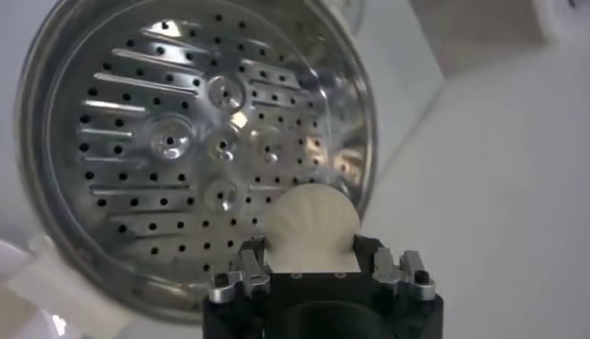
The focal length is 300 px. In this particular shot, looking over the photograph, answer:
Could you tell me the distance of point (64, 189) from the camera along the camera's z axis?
23.4 centimetres

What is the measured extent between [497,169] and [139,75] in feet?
1.74

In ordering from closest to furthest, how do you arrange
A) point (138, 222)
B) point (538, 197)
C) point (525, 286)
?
point (138, 222)
point (525, 286)
point (538, 197)

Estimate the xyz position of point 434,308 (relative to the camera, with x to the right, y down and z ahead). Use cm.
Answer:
(6.6, 6.4, 14.5)

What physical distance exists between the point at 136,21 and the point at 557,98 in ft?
2.11

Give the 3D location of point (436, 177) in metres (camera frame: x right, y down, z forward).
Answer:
(0.260, 0.004, 0.565)

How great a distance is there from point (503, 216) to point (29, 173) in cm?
53.3

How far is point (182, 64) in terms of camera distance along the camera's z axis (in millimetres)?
283

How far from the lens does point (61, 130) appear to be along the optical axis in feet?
0.76

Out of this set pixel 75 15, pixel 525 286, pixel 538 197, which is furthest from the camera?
pixel 538 197

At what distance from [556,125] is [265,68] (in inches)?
18.92

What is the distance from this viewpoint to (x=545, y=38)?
619 mm

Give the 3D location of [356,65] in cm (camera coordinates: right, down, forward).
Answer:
(6.1, -11.3, 31.5)

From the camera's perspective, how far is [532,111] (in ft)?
1.75

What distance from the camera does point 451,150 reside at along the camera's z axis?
1.935 ft

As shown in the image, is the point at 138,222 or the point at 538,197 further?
the point at 538,197

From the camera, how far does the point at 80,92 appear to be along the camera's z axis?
0.24 meters

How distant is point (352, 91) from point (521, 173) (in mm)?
330

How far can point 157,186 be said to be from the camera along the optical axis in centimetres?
27.7

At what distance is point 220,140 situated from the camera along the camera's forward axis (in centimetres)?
30.7

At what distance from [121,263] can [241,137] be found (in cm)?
16.0

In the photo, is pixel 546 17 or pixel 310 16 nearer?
pixel 310 16

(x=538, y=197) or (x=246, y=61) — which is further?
(x=538, y=197)
